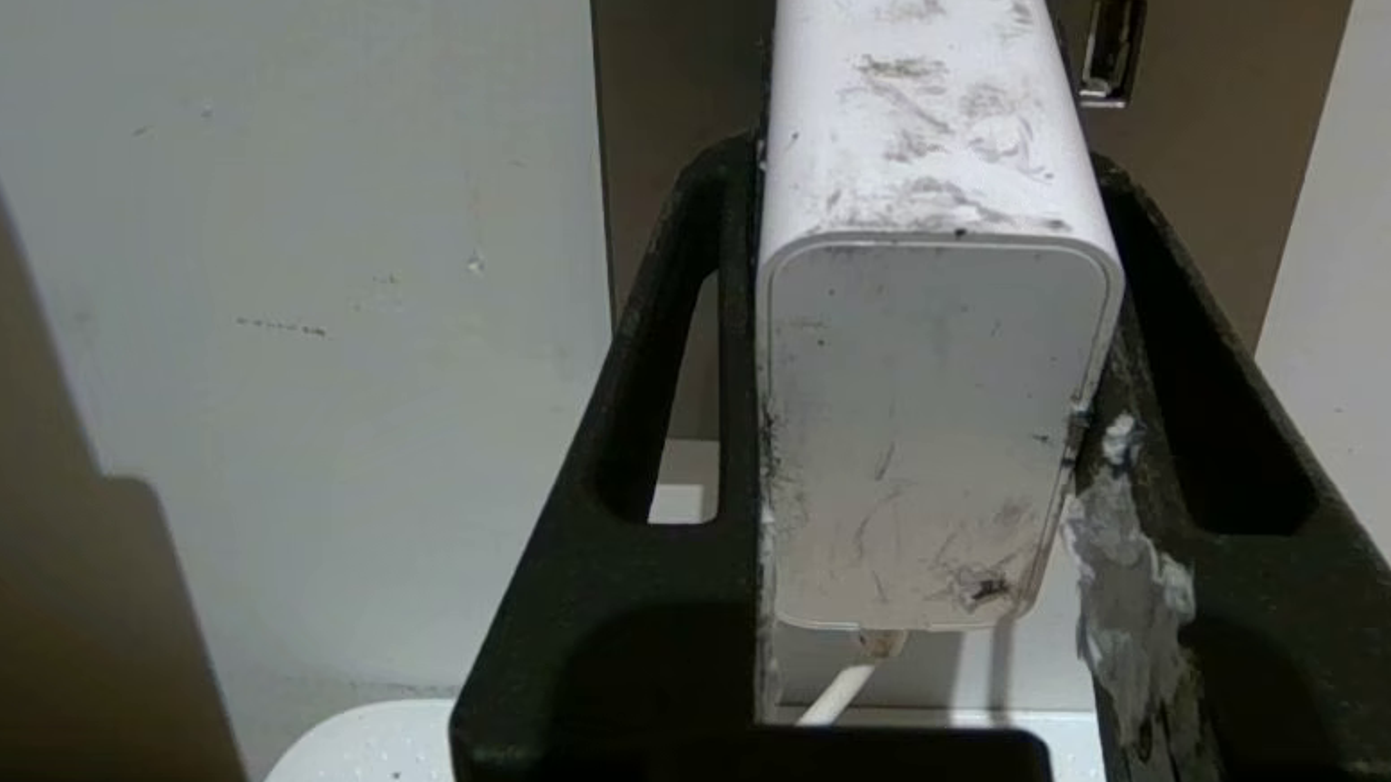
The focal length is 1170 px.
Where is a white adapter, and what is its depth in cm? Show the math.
Position in the image: (934, 253)
Endpoints: (757, 291), (1121, 291)
Span in pixels = 1121 − 757 = 364 px
Real span ≈ 2.9 cm
Distance from the camera = focal length × real span ÷ span in pixels = 1170 × 2.9 ÷ 364 = 9.3 cm
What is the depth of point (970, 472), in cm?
10.8
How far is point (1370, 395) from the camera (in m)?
0.172
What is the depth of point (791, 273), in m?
0.094
